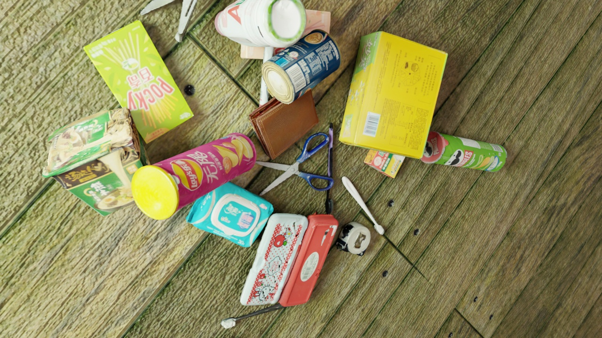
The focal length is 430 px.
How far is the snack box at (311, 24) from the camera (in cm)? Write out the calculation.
Edge pixels: (240, 51), (330, 15)
Physical size across the view ≈ 16.3 cm
Size in the image = √((330 - 240)² + (51 - 15)²) = 97 px
Distance = focal length · physical size / size in the image = 430 · 16.3 / 97 = 72.3 cm
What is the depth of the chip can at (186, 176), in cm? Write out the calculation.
Edge pixels: (133, 200), (256, 155)
Physical size across the view ≈ 18.9 cm
Size in the image = √((256 - 133)² + (200 - 155)²) = 131 px
Distance = focal length · physical size / size in the image = 430 · 18.9 / 131 = 62.0 cm
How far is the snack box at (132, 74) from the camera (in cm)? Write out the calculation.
Edge pixels: (111, 33), (168, 131)
Physical size across the view ≈ 16.5 cm
Size in the image = √((168 - 111)² + (131 - 33)²) = 113 px
Distance = focal length · physical size / size in the image = 430 · 16.5 / 113 = 62.8 cm
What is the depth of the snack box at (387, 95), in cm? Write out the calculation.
Edge pixels: (406, 38), (380, 150)
Physical size across the view ≈ 21.9 cm
Size in the image = √((406 - 380)² + (150 - 38)²) = 115 px
Distance = focal length · physical size / size in the image = 430 · 21.9 / 115 = 81.9 cm
